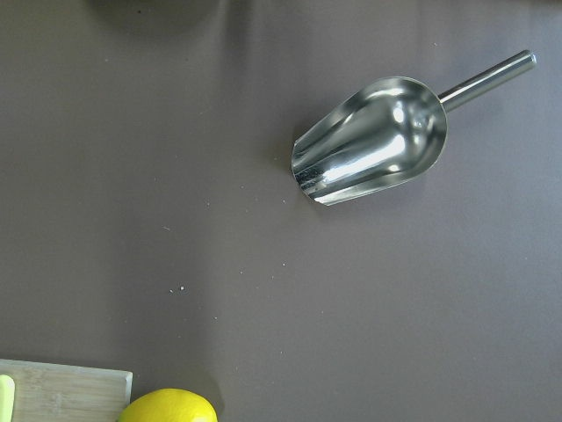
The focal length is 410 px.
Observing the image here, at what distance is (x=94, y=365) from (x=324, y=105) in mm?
342

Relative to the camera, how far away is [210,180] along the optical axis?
403mm

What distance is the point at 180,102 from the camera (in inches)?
15.86

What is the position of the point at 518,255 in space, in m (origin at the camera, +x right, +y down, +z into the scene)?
(0.245, 0.047, 0.421)

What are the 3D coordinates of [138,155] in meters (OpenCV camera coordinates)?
(-0.141, -0.054, 0.399)

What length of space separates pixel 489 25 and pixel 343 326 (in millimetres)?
347

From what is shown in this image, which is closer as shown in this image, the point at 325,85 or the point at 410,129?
the point at 410,129

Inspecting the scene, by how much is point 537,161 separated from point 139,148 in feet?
1.342

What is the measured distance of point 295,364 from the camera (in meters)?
0.405

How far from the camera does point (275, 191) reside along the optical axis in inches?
16.03

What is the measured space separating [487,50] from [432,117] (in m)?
0.113

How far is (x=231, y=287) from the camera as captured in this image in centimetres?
40.2

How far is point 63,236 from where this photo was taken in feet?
1.290

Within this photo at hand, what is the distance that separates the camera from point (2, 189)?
15.38 inches

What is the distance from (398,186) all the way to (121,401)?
343mm

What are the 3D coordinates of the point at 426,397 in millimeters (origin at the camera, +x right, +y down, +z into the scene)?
(146, 191, 412)

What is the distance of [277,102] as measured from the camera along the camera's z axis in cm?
40.9

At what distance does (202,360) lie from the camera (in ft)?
1.310

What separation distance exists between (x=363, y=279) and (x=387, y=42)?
0.243m

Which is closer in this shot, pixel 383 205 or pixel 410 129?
pixel 410 129
